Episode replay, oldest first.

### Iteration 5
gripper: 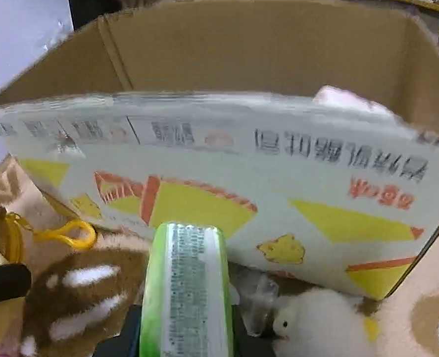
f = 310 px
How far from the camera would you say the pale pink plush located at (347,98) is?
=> 167 mm.

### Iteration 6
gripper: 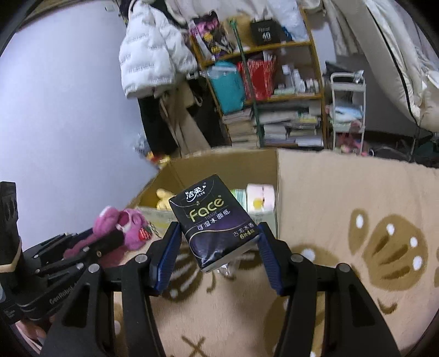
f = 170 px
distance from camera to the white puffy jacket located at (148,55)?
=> 625 mm.
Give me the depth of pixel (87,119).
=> 841 mm.
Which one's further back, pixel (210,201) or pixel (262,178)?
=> Pixel (262,178).
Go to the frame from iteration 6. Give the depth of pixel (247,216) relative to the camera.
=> 114 mm.
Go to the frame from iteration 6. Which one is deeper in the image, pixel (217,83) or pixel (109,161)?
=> Pixel (109,161).
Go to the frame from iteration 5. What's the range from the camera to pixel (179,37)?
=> 231 mm.
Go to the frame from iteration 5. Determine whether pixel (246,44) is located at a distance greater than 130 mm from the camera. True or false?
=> True.
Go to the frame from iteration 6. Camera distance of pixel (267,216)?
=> 201 mm.
